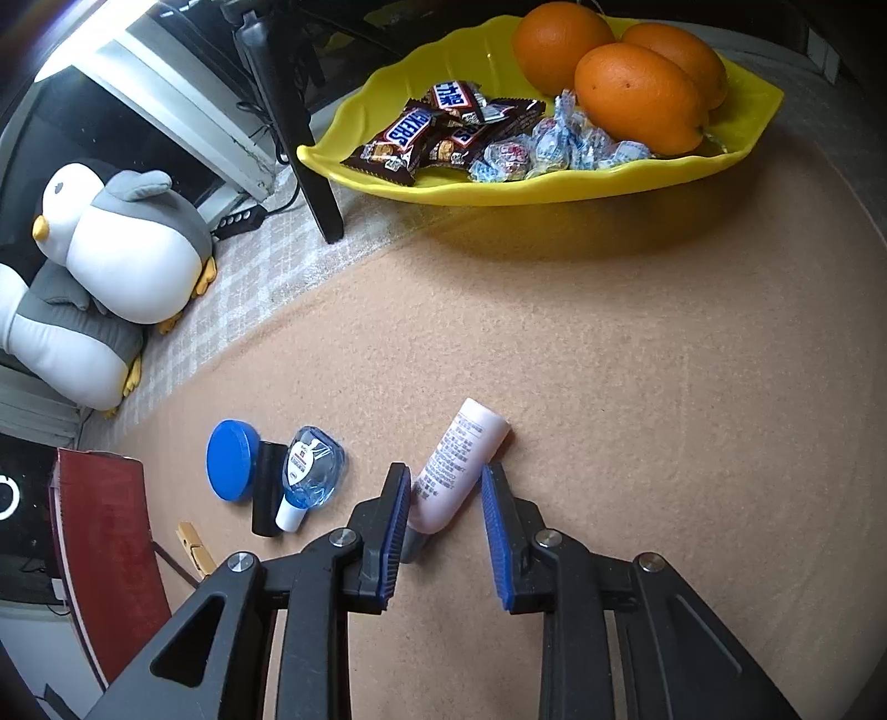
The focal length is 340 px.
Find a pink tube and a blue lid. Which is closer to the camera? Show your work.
Pink tube: at (458, 466), depth ≈ 12.3 cm
Blue lid: at (233, 468), depth ≈ 16.7 cm
Depths: 12.3 < 16.7
Closer: pink tube
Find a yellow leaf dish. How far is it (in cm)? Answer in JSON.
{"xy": [555, 183], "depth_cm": 9.8}
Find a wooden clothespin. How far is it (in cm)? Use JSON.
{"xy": [194, 549], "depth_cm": 17.4}
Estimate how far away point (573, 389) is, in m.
0.131
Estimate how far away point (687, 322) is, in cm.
11.9
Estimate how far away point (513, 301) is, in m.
0.148
